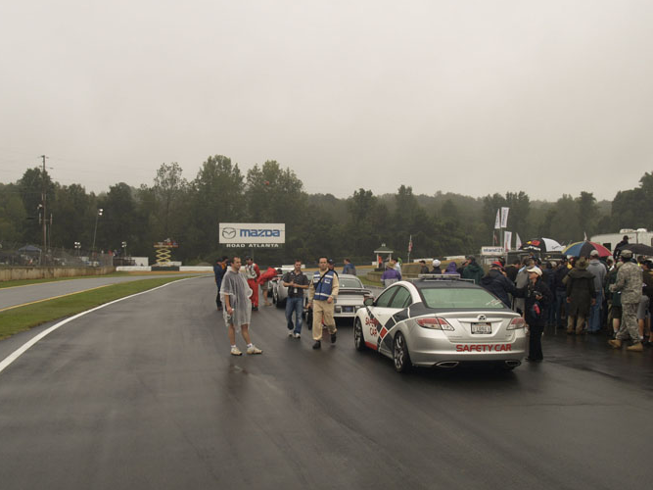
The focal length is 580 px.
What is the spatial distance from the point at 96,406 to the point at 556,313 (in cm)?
1211

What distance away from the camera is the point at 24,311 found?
17380 mm

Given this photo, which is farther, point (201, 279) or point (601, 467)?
point (201, 279)

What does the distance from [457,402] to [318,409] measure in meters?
1.66

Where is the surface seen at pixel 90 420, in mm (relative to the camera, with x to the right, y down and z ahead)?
(-2416, 1801, 5860)

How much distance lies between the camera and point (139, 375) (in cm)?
820

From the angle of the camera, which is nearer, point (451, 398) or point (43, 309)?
point (451, 398)

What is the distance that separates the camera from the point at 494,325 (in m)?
8.06

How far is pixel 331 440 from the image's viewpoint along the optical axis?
528 centimetres

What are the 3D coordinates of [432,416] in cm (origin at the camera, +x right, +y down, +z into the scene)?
(112, 181, 616)

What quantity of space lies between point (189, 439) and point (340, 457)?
1.45m

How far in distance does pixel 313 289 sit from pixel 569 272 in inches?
236

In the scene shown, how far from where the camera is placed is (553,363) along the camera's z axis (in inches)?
386

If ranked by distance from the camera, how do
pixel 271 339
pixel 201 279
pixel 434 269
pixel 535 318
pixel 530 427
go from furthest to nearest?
pixel 201 279
pixel 434 269
pixel 271 339
pixel 535 318
pixel 530 427

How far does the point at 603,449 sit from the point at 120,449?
421 cm

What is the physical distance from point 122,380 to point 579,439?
5.66 meters

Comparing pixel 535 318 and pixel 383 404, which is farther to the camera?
pixel 535 318

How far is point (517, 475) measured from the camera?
4426mm

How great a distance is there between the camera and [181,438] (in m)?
5.31

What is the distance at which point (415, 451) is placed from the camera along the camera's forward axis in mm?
4982

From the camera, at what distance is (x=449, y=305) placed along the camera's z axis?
846 centimetres

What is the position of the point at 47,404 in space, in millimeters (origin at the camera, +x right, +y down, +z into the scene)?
(-3178, 1814, 6508)

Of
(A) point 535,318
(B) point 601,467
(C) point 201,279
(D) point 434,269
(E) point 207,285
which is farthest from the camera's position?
(C) point 201,279
